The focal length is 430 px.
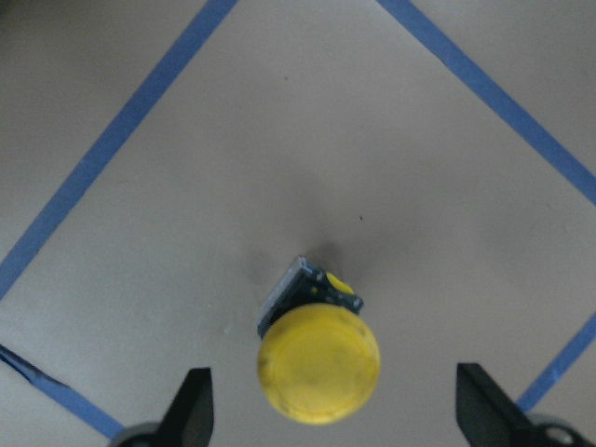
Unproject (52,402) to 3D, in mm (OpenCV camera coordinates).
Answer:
(-125, 90, 217)

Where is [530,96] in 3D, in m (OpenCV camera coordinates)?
(0.111, -0.062, 0.207)

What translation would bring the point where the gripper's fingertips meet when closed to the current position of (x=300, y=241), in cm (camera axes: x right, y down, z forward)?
(-1.2, -5.0, 5.1)

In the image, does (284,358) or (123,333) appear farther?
(123,333)

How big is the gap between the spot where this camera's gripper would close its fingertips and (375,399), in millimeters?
75

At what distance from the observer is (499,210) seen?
0.698 ft

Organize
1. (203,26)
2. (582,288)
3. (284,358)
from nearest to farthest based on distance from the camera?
(284,358) → (203,26) → (582,288)

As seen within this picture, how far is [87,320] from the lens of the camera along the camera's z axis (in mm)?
213

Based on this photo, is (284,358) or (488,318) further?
(488,318)

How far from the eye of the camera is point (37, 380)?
0.710 feet

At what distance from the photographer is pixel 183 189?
207 mm

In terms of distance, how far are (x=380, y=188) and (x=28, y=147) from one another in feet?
0.55

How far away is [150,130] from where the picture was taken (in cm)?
20.3

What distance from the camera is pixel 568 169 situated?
212 millimetres

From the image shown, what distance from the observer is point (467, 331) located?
8.65 inches

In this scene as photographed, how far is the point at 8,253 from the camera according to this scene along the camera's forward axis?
0.21m

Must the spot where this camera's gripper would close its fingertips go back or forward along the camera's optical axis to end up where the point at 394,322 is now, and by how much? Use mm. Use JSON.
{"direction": "forward", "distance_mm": 57}

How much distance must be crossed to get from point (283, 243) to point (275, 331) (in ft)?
0.23

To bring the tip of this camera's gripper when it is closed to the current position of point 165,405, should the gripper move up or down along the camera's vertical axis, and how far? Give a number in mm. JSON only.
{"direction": "down", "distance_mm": 34}

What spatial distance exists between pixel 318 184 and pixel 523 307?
122mm

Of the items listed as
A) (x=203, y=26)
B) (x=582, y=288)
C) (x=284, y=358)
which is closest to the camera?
(x=284, y=358)

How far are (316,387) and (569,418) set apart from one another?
0.17 meters

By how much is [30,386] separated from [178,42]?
18.4cm

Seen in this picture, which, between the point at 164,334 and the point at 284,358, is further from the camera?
the point at 164,334

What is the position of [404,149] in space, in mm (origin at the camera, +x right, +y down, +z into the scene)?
(51, -36, 208)

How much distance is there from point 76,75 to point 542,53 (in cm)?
22.0

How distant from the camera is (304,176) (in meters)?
0.21
